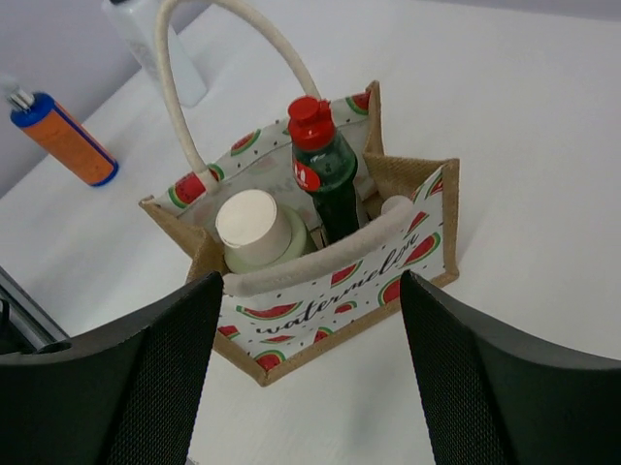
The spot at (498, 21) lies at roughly 52.6cm from the camera.
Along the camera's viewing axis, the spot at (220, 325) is 27.2cm out.
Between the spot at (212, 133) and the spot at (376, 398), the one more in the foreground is the spot at (376, 398).
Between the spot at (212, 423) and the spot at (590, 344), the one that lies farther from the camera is the spot at (212, 423).
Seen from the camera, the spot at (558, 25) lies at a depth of 49.3cm.
